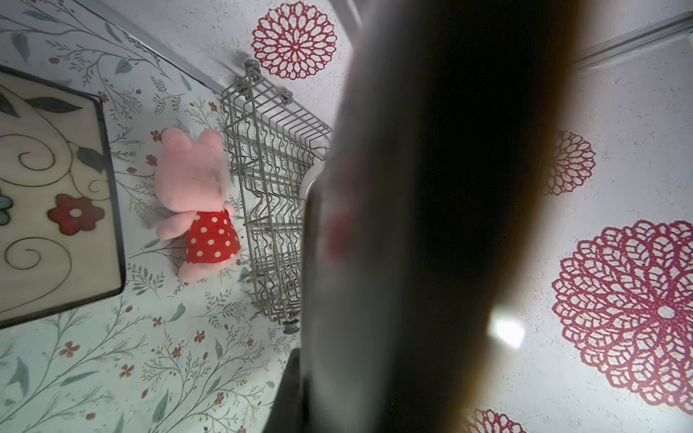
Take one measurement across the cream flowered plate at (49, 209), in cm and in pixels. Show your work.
True size ≈ 20.9 cm
Opposite edges: (62, 85), (62, 311)
Apparent size = 311 − 85 = 226 px
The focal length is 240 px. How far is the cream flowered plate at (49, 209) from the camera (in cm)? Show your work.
Depth = focal length × true size / apparent size = 240 × 20.9 / 226 = 22.2 cm
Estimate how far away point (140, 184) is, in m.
0.34
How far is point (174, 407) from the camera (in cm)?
32.1
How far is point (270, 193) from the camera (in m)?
0.57
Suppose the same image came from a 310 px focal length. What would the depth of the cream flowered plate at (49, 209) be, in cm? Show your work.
Depth = focal length × true size / apparent size = 310 × 20.9 / 226 = 28.7 cm
